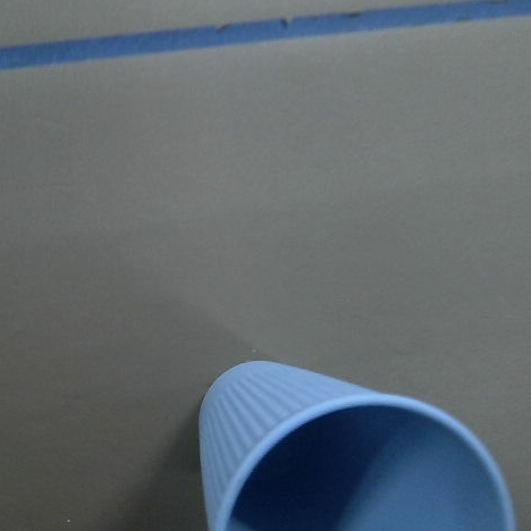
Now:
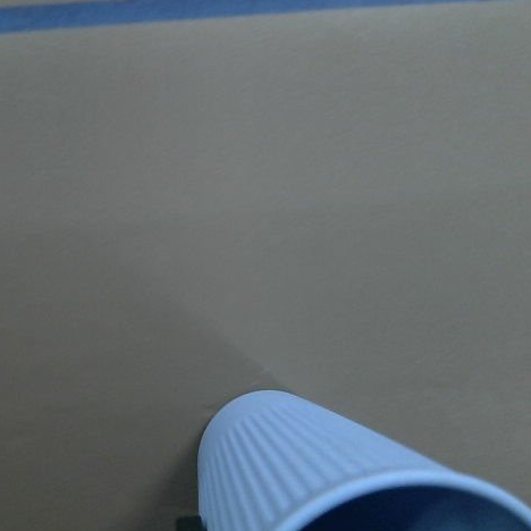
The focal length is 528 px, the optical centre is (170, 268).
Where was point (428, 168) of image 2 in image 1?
[377, 170]
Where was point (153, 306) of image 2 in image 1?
[149, 303]
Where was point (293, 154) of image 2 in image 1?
[262, 164]
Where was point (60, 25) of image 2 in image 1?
[54, 61]
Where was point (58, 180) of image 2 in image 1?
[59, 197]
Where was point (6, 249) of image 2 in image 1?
[16, 259]
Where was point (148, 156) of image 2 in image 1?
[137, 171]
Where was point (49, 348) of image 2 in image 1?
[59, 346]
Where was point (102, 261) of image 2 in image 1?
[102, 266]
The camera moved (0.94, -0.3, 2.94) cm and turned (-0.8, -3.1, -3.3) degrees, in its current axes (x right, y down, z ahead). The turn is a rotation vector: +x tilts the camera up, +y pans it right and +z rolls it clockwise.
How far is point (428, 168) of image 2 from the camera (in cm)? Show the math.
Match in image 1: (377, 170)
Lens distortion: small
Without the rotation = (377, 170) rotated by (0.8, 3.1, 3.3) degrees = (417, 173)
Shift in x = 417 - 428 = -11 px
Pixels from centre = 417 - 170 = 247 px
Depth = (focal length * move right - pixels from centre * move ahead) / shift = (528 * 0.94 - 247 * 2.94) / (-11) = (496.32 - 726.18) / (-11) = -229.86 / (-11) = 20.9 cm
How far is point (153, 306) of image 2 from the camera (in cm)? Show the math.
Match in image 1: (149, 303)
Lens distortion: small
Without the rotation = (149, 303) rotated by (0.8, 3.1, 3.3) degrees = (176, 295)
Shift in x = 176 - 153 = 23 px
Pixels from centre = 176 - 170 = 6 px
Depth = (focal length * move right - pixels from centre * move ahead) / shift = (528 * 0.94 - 6 * 2.94) / 23 = (496.32 - 17.64) / 23 = 478.68 / 23 = 20.8 cm
